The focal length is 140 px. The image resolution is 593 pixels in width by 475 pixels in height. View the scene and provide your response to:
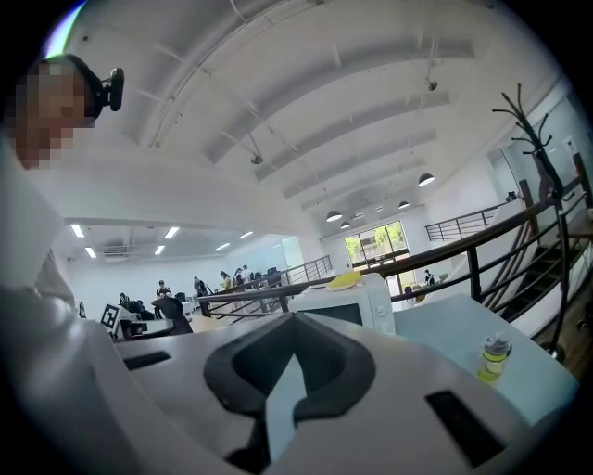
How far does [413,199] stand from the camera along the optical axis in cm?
515.9

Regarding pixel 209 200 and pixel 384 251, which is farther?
pixel 384 251

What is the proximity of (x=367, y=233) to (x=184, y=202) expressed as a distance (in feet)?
21.693

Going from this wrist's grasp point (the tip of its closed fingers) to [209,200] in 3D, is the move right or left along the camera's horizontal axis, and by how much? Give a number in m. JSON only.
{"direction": "left", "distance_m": 1.607}

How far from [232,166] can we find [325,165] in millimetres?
2772

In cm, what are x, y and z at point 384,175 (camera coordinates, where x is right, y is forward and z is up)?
(333.3, 456.4, 251.5)

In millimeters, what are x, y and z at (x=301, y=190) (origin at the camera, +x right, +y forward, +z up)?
(164, 4747, 1788)

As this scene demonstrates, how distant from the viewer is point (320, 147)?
3117 mm

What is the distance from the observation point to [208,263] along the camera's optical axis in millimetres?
6018

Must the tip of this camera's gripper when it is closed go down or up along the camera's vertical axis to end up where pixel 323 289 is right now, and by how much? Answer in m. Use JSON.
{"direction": "down", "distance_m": 0.202}

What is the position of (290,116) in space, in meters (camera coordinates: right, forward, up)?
(-0.123, 2.133, 2.373)

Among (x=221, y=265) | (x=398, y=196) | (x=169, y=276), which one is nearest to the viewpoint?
(x=169, y=276)

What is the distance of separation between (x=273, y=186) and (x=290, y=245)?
236.9cm

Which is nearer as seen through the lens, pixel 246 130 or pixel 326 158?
pixel 246 130

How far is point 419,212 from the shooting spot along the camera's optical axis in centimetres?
521.1

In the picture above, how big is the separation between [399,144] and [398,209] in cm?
308.4

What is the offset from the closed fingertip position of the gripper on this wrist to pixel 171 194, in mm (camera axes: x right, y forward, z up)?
(-1914, 1559, 778)

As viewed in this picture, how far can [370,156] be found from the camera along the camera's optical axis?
12.129 ft

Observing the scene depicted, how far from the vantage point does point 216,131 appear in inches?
74.02

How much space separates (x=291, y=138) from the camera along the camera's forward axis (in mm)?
2750

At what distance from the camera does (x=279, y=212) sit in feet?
14.578

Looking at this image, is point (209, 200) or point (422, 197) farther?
point (422, 197)

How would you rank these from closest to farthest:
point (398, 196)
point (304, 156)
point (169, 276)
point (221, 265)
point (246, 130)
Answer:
point (246, 130) → point (304, 156) → point (169, 276) → point (398, 196) → point (221, 265)

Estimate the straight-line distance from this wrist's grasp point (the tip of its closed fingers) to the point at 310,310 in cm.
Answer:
51.5

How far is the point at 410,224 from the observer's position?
5.394 m

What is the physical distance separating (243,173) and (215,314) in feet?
10.359

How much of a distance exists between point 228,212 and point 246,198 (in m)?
0.792
